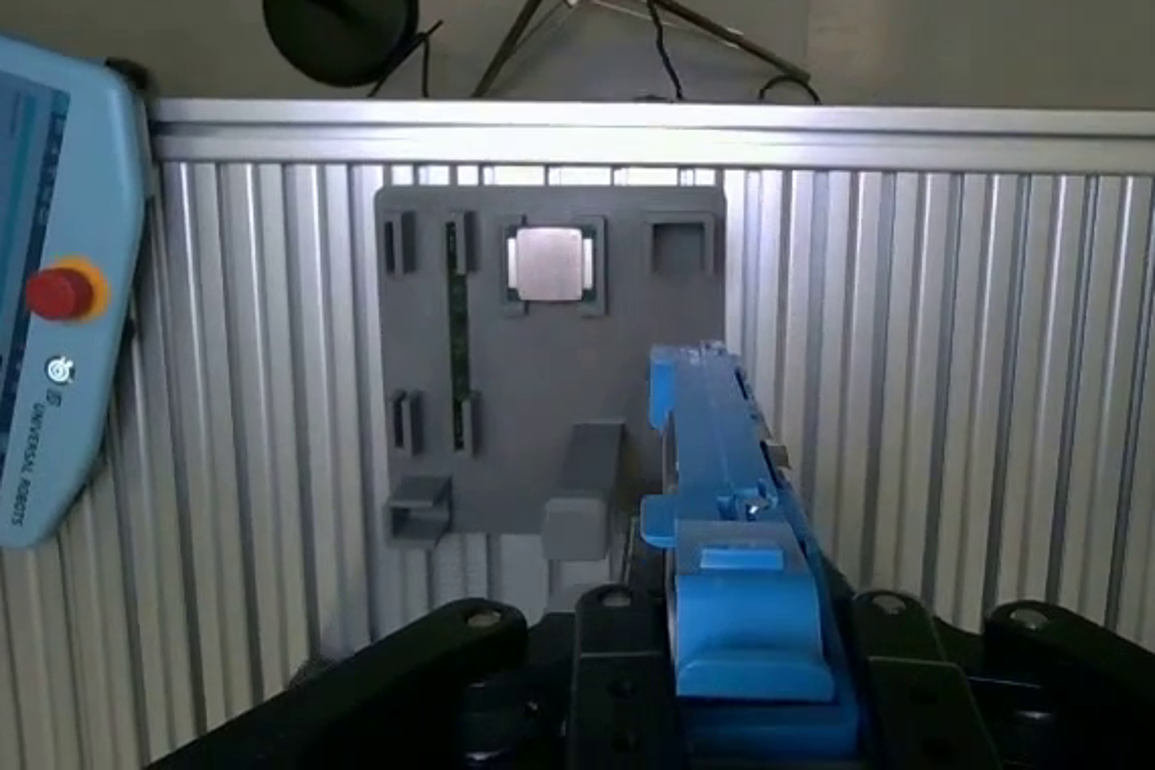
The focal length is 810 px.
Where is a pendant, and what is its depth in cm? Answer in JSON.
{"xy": [49, 325], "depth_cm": 45.6}
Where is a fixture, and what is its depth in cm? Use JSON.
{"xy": [507, 386], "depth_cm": 48.1}
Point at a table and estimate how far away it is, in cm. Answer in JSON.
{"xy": [1012, 367], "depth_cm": 48.6}
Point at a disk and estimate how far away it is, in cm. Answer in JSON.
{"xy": [708, 446], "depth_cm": 16.6}
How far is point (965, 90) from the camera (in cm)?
123.0
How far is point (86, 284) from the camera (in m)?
0.444
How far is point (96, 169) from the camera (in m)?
0.435
